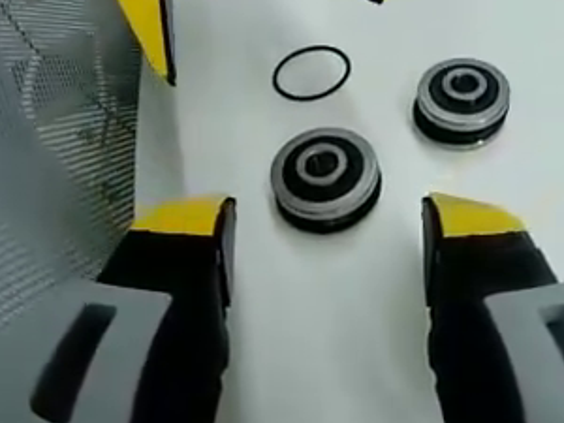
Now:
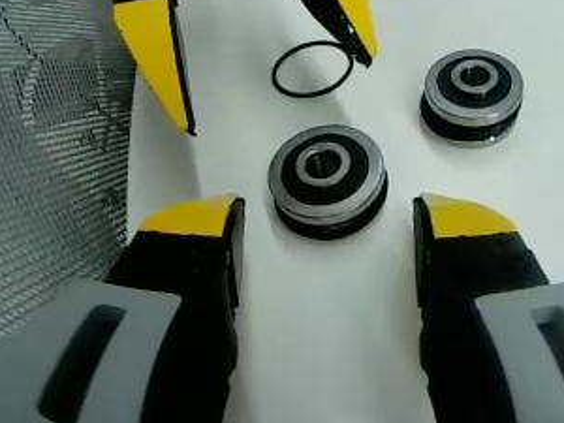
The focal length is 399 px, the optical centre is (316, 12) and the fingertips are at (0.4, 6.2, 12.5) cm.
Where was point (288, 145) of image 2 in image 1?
[289, 145]
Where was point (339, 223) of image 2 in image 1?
[336, 219]
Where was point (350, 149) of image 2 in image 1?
[347, 150]
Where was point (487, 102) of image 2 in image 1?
[476, 108]
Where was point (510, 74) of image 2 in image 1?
[498, 82]
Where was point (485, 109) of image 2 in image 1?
[474, 115]
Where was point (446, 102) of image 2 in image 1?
[437, 108]
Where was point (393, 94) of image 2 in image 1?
[387, 100]
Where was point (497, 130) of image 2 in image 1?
[485, 135]
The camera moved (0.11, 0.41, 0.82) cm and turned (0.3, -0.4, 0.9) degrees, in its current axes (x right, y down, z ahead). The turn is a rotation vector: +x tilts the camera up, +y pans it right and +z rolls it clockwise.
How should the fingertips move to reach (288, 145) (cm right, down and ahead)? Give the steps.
In image 1: (289, 145)
Lens distortion: small
Corrected for the turn = (289, 145) rotated by (-0.3, 0.4, -0.9) degrees = (294, 148)
Disparity in x = 294 - 288 = 6 px, too small to triangulate
Depth by eye ≈ 14.7 cm
Right of the camera ≈ -1.1 cm
Down from the camera ≈ 5.1 cm
From the fingertips = (right, down, depth) - fingertips = (-1.1, 5.1, 14.7) - (0.4, 6.2, 12.5) = (-1.5, -1.1, 2.2) cm
If I closed now, would that point be between the fingertips? no
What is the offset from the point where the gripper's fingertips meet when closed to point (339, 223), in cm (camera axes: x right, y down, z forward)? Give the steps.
In image 1: (336, 219)
Lens distortion: too large to triangulate
Depth by eye ≈ 12.1 cm
Right of the camera ≈ 0.8 cm
Down from the camera ≈ 7.2 cm
From the fingertips = (right, down, depth) - fingertips = (0.8, 7.2, 12.1) - (0.4, 6.2, 12.5) = (0.4, 1.0, -0.4) cm
If I closed now, would that point be between the fingertips? yes
